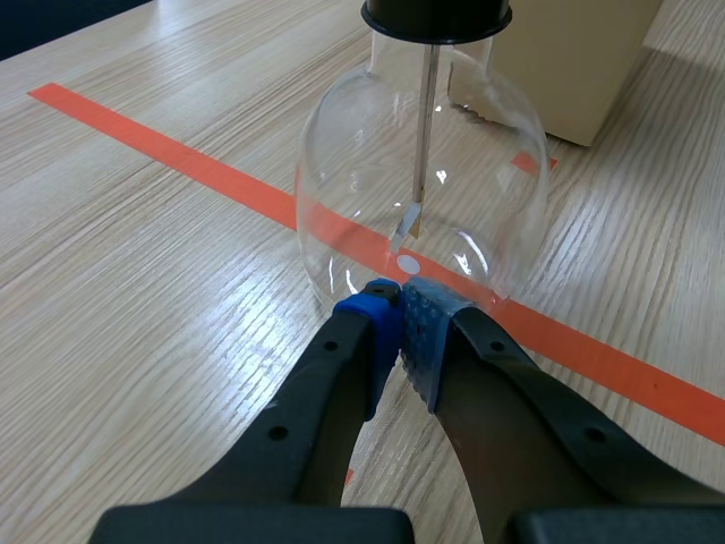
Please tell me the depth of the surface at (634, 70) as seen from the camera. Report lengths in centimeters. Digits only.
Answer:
33.7
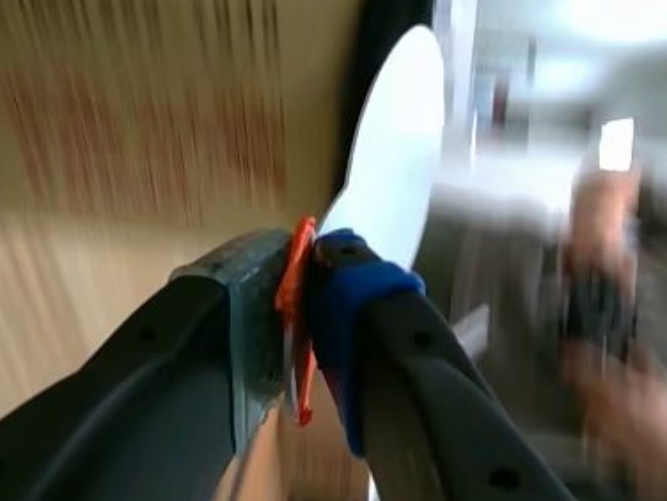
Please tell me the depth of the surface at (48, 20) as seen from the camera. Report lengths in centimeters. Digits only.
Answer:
15.0
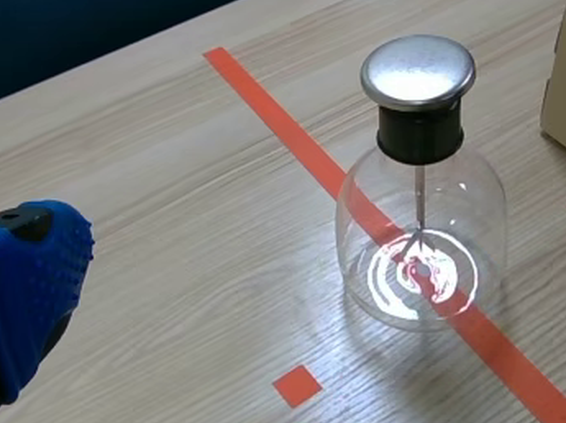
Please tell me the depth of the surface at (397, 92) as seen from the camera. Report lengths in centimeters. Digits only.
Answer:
27.0
